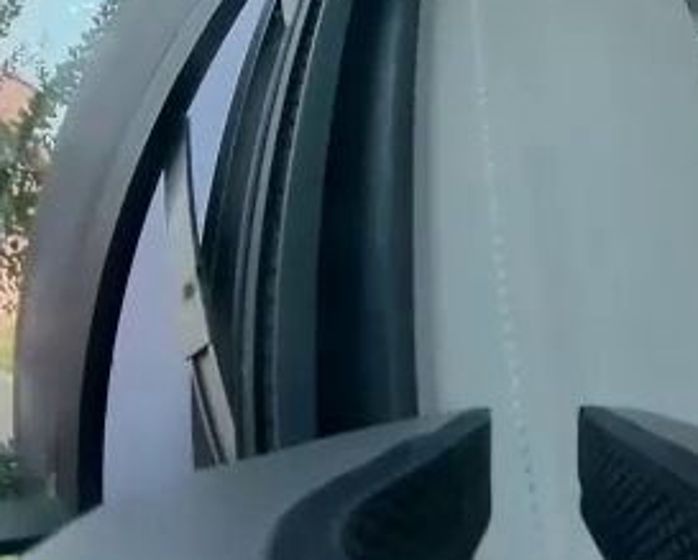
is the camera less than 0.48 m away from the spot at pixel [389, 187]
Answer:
Yes
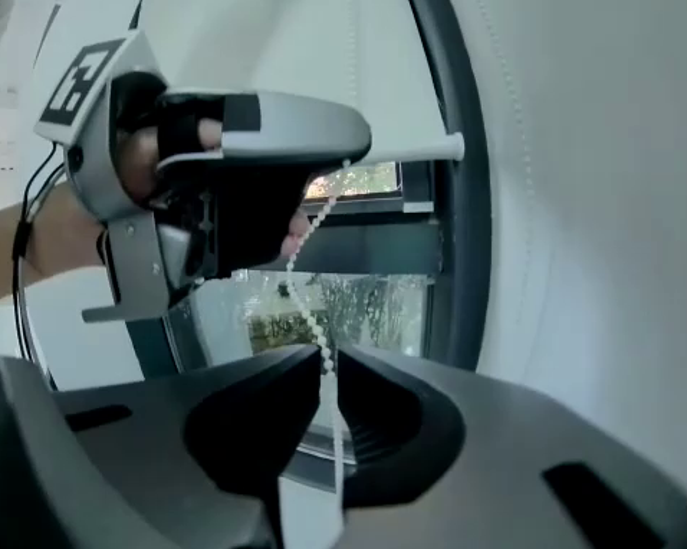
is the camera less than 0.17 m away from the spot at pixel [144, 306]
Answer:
Yes
